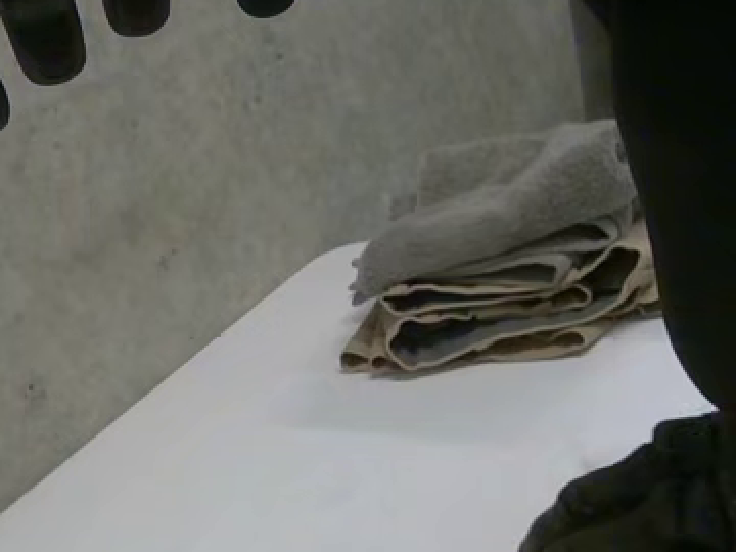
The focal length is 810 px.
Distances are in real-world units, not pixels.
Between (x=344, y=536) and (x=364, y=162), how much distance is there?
0.743 meters

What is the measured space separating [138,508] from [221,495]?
79 millimetres

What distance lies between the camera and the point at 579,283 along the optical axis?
1.878ft

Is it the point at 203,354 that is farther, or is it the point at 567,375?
the point at 203,354

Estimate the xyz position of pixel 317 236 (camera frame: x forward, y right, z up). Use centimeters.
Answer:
(104.8, -6.7, 5.1)

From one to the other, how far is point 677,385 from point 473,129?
0.939 meters

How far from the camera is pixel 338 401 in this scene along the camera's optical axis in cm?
62.5

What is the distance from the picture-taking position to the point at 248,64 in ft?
3.203

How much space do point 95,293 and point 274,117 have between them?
0.347 m

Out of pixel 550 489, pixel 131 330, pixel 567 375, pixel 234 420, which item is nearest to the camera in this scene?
pixel 550 489

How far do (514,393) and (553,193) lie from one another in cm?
13.5

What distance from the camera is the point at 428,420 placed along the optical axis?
553mm

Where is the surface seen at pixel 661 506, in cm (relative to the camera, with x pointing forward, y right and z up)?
(24.1, 8.5, -6.8)

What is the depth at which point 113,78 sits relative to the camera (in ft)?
2.686

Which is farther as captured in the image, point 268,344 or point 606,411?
point 268,344

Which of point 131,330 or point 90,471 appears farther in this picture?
point 131,330

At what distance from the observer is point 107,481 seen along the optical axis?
652 mm

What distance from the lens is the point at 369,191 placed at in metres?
1.142

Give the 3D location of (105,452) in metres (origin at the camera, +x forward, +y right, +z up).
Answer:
(0.716, -0.243, -0.164)

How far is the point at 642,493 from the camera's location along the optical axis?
0.255 meters

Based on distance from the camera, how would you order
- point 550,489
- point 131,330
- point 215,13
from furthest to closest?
point 215,13 → point 131,330 → point 550,489

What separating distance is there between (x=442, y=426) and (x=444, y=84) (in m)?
0.882

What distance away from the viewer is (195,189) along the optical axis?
89.2 centimetres
